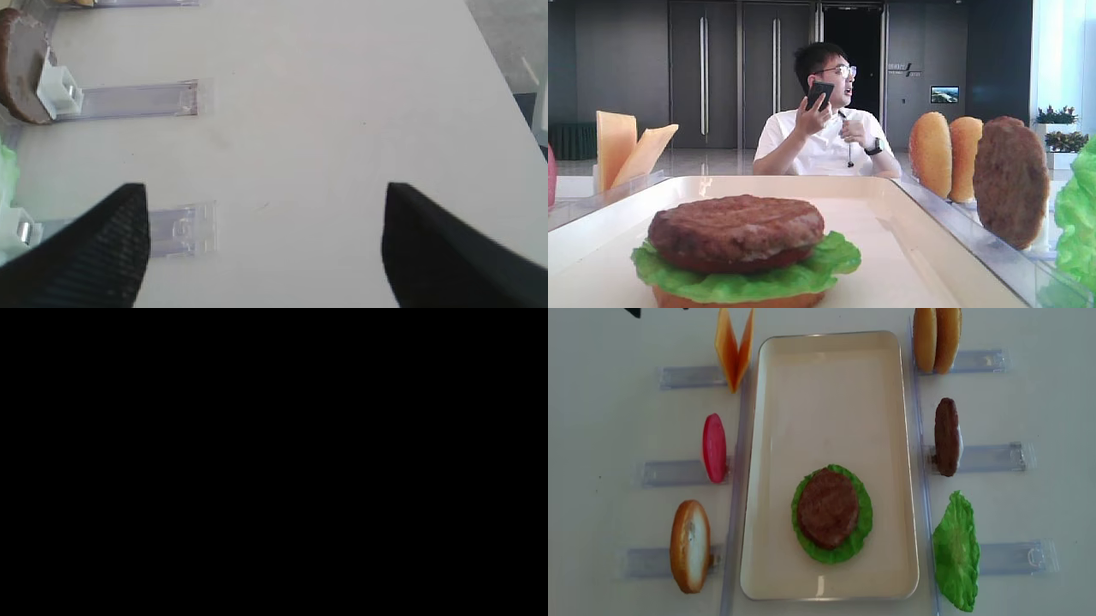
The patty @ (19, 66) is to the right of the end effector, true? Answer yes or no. No
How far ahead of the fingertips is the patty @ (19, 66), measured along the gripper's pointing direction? Around 18.2 cm
